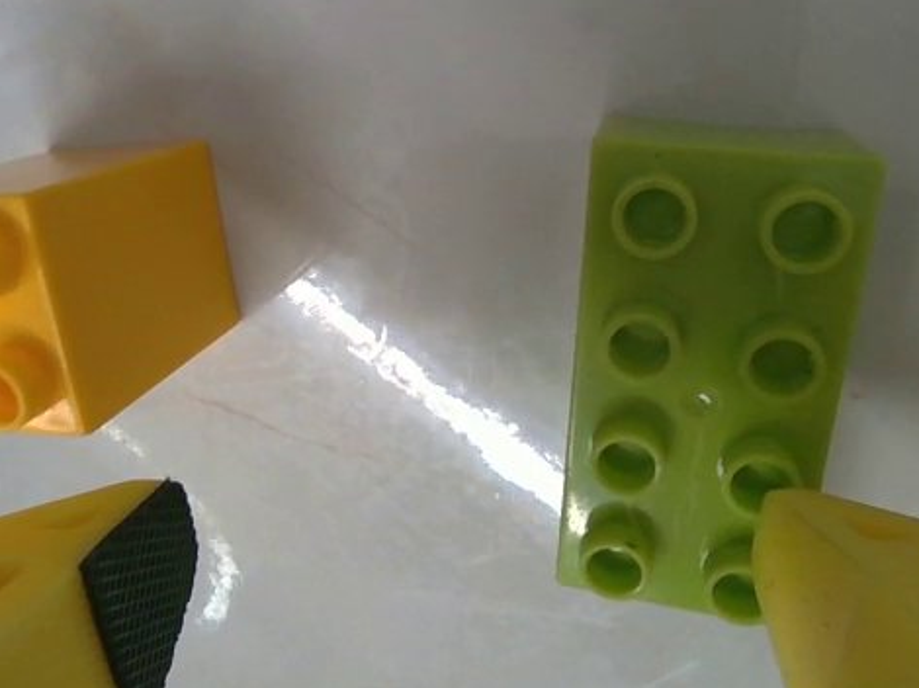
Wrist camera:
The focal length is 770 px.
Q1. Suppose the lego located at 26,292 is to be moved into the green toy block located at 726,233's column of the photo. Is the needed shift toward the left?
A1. No

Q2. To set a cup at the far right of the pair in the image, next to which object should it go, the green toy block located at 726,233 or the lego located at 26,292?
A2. The green toy block

